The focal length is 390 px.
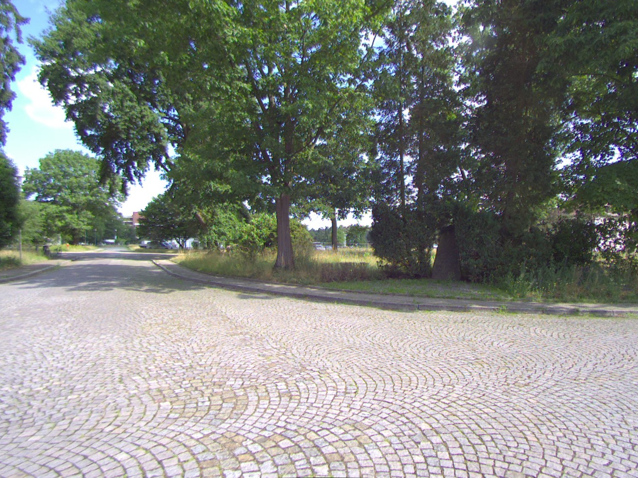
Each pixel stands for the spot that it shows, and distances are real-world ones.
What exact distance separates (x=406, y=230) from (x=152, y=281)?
33.5ft

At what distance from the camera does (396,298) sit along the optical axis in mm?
10848

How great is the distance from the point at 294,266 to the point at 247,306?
8.40m

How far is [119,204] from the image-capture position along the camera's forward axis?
3039 inches

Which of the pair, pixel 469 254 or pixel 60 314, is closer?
pixel 60 314

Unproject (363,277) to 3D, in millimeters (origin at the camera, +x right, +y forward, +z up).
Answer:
(1774, 15469, -1440)

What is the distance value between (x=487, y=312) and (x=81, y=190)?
3140 inches

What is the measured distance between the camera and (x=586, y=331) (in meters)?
6.86

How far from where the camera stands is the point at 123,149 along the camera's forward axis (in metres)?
40.8

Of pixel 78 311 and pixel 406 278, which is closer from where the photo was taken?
pixel 78 311

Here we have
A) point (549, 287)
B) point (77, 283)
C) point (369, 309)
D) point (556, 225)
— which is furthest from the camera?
point (556, 225)

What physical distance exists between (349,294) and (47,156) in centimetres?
7659

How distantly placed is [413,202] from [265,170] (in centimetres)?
625

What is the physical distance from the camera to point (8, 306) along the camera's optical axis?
871 centimetres

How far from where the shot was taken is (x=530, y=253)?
47.0 feet

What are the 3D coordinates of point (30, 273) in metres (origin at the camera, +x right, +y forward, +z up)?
(-12.80, 17.68, -1.48)

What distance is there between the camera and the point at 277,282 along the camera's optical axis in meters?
14.3

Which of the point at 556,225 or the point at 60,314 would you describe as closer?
the point at 60,314

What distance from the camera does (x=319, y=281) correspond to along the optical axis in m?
14.2

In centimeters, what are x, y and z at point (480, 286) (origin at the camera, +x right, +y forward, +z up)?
(537, 1292, -150)

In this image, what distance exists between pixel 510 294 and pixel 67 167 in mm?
77544

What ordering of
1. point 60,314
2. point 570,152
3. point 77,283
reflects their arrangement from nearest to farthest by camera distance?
1. point 60,314
2. point 77,283
3. point 570,152

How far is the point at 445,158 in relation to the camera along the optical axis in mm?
16267
